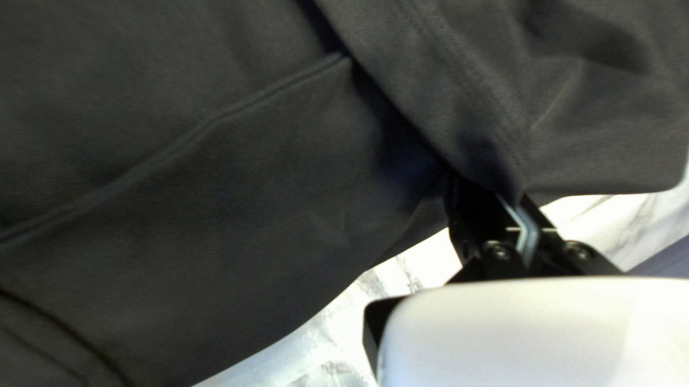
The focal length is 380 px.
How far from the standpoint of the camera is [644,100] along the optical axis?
154 millimetres

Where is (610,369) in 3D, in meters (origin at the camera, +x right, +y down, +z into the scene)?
(0.045, 0.029, 0.062)

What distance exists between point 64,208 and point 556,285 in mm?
130

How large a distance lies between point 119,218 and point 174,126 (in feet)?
0.116

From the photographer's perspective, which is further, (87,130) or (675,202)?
(675,202)

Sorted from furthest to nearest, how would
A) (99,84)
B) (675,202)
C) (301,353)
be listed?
(675,202) > (301,353) > (99,84)

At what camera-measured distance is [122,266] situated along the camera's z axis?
0.428 feet

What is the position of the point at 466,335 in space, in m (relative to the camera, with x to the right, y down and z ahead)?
(0.024, 0.026, 0.069)

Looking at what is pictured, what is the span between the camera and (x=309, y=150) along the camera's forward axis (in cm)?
13.6

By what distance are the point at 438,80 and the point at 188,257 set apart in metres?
0.109

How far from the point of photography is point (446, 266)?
23.8 cm

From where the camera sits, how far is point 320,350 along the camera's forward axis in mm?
236

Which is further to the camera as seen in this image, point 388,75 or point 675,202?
point 675,202

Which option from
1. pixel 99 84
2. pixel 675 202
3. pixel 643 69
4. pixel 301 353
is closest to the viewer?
pixel 99 84

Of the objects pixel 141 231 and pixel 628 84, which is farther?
pixel 628 84

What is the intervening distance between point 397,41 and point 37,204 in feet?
0.380

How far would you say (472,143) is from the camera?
132 millimetres

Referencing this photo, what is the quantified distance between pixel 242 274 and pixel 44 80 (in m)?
0.093

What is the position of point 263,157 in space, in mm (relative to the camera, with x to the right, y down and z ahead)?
(-24, -13, 129)

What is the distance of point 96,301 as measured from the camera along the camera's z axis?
132mm

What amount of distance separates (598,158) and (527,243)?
0.065 metres

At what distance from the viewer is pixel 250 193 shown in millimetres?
136

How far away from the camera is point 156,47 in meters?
0.099
